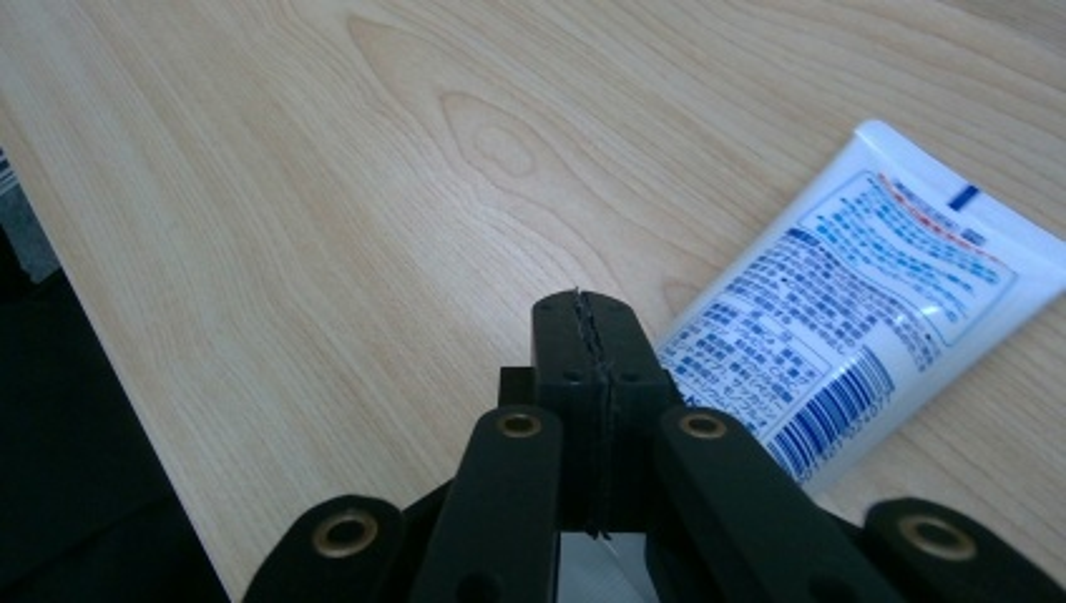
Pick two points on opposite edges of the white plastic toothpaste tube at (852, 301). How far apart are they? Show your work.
Physical size ≈ 5.2 cm
Edge pixels: (773, 226), (941, 385)
Size in pixels = √((941 - 773)² + (385 - 226)²) = 231 px
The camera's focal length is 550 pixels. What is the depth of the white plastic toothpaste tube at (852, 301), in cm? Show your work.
Distance = focal length · physical size / size in pixels = 550 · 5.2 / 231 = 12.4 cm
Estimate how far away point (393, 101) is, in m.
0.185
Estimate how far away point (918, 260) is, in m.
0.130
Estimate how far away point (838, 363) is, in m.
0.118
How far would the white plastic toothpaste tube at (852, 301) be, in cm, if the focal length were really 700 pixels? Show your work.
Distance = focal length · physical size / size in pixels = 700 · 5.2 / 231 = 15.8 cm
